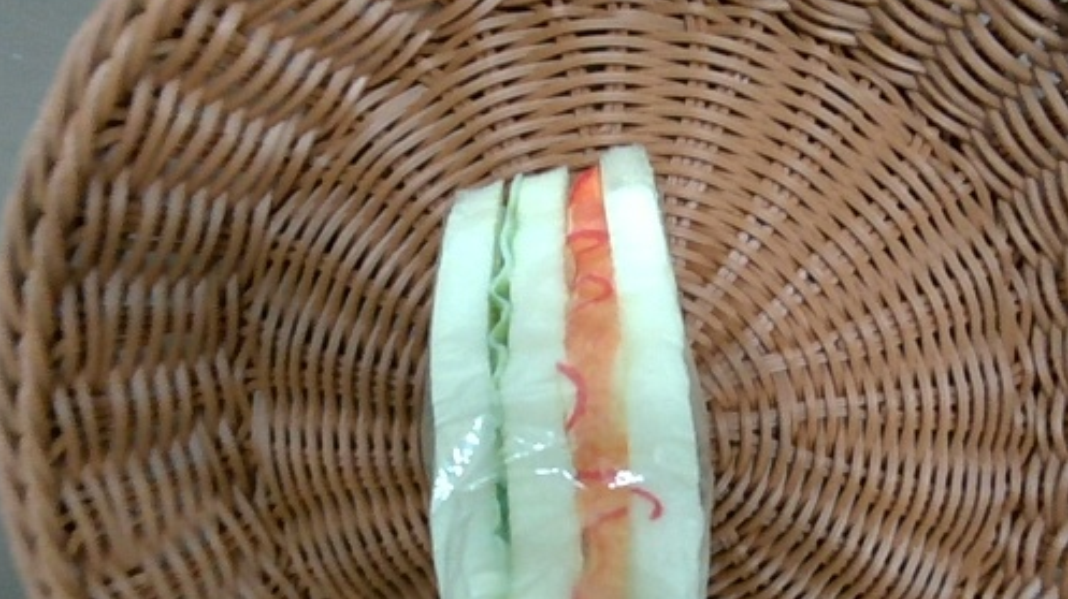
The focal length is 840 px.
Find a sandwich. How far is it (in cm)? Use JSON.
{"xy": [568, 509], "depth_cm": 13.4}
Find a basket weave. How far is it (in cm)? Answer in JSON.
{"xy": [976, 295], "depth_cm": 21.9}
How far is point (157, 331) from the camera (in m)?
0.207
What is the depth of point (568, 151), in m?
0.218
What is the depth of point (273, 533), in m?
0.237
